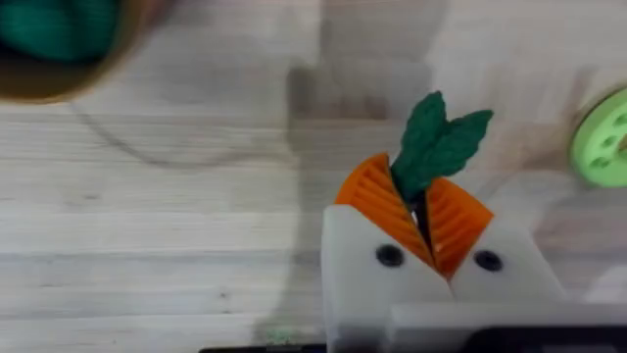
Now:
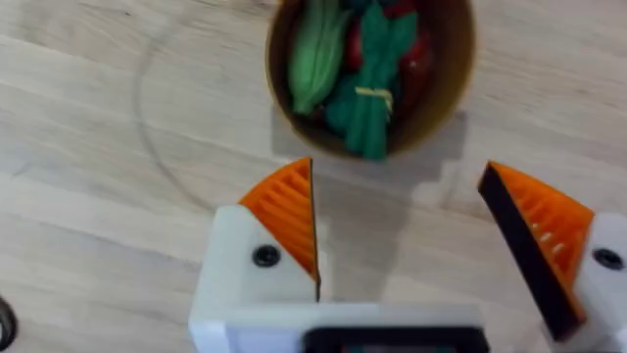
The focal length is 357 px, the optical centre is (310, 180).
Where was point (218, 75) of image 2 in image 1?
out of view
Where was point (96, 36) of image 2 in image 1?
out of view
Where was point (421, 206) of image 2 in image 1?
[269, 110]
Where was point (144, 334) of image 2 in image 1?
[17, 329]
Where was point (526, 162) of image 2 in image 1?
[385, 17]
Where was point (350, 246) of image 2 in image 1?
[201, 181]
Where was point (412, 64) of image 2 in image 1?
out of view
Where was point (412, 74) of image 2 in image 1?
out of view
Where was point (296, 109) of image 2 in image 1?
out of view
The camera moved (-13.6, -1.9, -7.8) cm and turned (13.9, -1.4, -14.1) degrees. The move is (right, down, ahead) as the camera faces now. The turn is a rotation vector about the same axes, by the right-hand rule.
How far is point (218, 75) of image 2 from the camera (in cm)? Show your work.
In image 1: out of view, so can't triangulate
Depth by eye ≈ 36.6 cm
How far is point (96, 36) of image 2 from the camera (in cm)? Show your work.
In image 1: out of view, so can't triangulate
Depth by eye ≈ 35.9 cm
